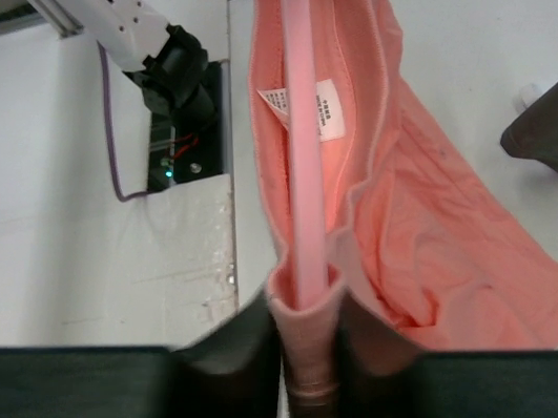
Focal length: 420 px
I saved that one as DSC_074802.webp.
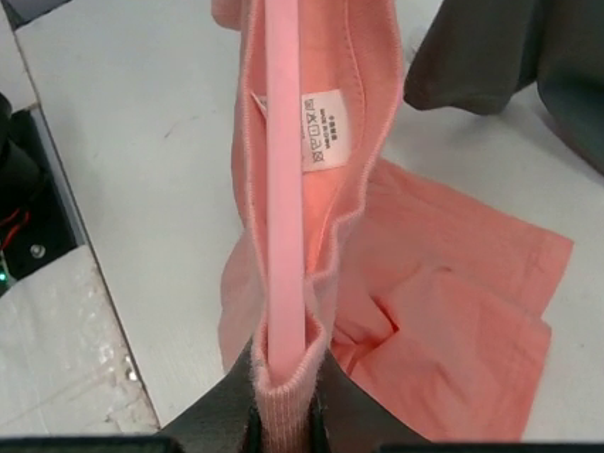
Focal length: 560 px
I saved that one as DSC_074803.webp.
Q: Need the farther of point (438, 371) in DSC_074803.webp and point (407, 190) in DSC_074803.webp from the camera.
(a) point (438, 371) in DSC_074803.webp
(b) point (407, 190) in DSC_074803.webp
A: (b)
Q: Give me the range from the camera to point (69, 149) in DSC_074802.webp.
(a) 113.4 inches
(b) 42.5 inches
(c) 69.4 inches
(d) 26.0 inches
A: (d)
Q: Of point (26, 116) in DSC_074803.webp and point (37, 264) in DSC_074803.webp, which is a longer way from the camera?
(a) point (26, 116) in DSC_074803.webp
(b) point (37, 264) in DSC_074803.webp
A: (a)
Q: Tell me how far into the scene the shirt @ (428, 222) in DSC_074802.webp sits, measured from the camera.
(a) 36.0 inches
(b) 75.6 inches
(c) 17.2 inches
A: (c)
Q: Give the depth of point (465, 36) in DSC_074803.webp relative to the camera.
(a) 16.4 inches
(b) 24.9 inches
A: (a)
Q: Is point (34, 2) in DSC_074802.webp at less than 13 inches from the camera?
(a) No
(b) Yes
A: (a)
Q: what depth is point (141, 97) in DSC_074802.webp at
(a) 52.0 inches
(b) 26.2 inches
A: (b)
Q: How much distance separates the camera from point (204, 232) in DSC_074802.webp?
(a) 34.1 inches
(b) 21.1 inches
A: (b)
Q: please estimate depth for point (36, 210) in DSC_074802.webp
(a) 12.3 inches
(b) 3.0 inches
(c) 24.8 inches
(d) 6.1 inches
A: (c)
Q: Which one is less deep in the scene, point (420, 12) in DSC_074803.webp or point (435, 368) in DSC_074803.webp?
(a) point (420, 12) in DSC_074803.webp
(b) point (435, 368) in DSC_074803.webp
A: (b)
